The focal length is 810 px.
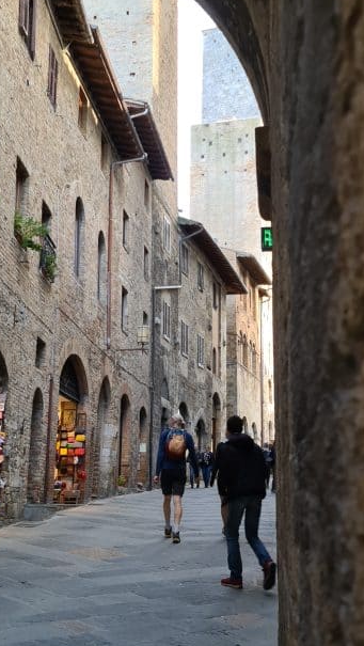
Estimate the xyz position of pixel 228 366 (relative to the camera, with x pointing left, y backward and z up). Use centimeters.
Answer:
(-216, -3724, -201)

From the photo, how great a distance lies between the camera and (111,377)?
1954cm

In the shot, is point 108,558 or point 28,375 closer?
point 108,558

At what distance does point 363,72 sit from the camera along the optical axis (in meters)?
0.68

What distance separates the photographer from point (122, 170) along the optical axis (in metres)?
21.2

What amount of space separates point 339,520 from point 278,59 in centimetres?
97

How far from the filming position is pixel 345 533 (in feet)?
2.40

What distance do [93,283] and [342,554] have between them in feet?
57.9

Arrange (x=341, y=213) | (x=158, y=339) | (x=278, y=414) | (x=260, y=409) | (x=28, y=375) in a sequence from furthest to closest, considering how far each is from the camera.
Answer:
(x=260, y=409)
(x=158, y=339)
(x=28, y=375)
(x=278, y=414)
(x=341, y=213)

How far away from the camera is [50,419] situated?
14574 millimetres

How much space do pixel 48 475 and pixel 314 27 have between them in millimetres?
14309

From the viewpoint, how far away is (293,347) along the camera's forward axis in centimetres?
106

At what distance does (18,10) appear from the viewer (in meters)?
13.1

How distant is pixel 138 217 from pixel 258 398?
2366cm

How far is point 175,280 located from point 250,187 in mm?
23017

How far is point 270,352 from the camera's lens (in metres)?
55.0

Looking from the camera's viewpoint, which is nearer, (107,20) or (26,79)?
(26,79)

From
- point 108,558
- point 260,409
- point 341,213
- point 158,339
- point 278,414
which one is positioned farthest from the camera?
point 260,409

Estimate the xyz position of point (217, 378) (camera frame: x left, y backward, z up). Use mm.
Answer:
(-1481, -34107, -2340)

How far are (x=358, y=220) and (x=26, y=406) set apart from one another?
42.0 ft

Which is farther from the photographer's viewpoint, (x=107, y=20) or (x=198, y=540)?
(x=107, y=20)

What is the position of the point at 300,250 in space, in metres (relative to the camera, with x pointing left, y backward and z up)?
(-0.14, -0.97, 0.09)

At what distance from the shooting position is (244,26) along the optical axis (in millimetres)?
3282
